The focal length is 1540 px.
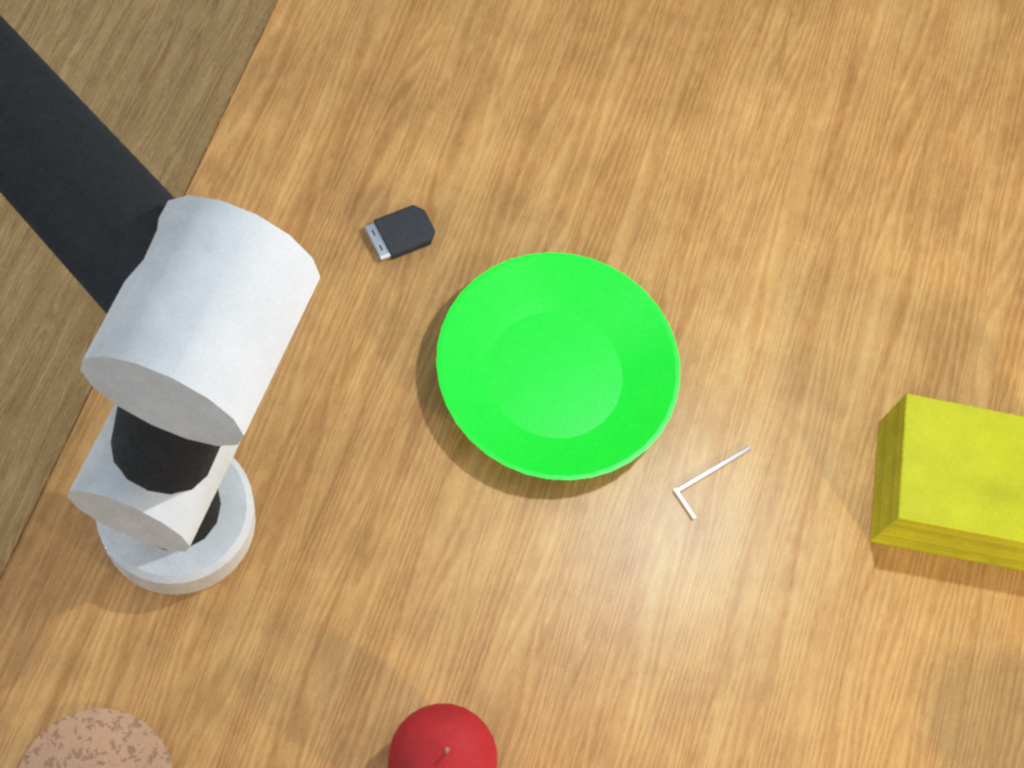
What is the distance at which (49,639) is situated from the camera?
95.6 centimetres

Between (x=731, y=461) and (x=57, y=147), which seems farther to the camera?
(x=731, y=461)

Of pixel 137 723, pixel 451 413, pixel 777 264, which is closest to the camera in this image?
pixel 137 723

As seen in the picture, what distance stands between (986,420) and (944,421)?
29 mm

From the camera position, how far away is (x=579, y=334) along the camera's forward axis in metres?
1.070

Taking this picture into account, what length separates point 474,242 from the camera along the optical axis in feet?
3.581

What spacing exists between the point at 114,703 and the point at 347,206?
37.6 cm

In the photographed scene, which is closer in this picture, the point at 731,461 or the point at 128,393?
the point at 128,393

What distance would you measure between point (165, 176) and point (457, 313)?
3.772 ft

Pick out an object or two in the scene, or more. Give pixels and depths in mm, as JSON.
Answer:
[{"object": "hex key", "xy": [704, 475], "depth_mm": 1042}, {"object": "plate", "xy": [558, 366], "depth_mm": 1059}]

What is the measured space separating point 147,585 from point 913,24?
722 mm

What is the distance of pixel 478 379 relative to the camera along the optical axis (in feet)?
3.428

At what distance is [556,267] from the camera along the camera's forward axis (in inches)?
42.08

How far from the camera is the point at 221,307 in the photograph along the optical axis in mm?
627

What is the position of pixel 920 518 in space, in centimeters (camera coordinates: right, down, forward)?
(26.3, 8.7, 99.0)

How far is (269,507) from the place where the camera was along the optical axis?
1.003m

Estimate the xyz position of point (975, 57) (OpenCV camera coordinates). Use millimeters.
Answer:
(362, -255, 1200)

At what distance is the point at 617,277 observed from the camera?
3.502 feet
